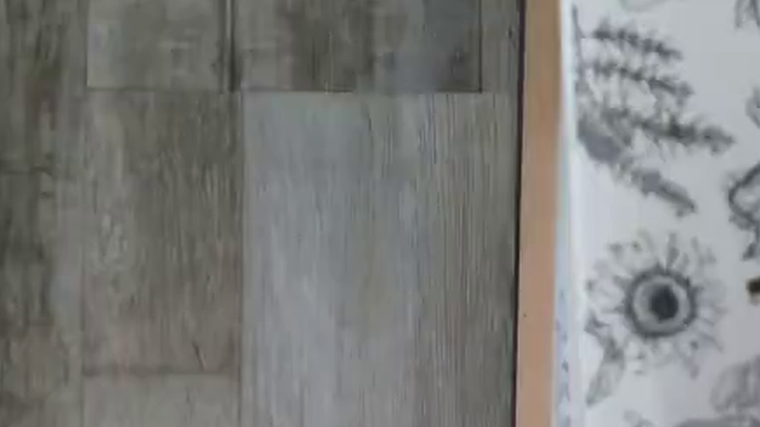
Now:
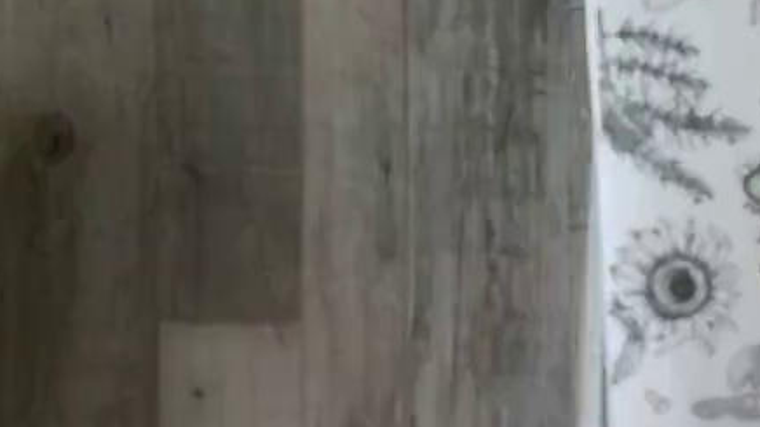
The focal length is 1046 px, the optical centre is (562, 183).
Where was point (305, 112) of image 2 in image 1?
out of view
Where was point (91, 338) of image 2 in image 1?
out of view
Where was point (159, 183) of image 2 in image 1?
out of view
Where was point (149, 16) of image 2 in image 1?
out of view
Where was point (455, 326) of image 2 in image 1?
out of view
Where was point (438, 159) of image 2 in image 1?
out of view
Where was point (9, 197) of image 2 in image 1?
out of view
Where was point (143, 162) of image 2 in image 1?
out of view
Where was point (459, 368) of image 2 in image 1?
out of view
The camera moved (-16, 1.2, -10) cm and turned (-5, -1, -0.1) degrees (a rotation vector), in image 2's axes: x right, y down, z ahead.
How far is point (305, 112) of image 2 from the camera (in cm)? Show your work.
Same point in image 1: out of view, so can't triangulate
Estimated depth: about 46.5 cm
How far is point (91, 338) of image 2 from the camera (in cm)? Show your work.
Same point in image 1: out of view, so can't triangulate
Estimated depth: about 47.0 cm
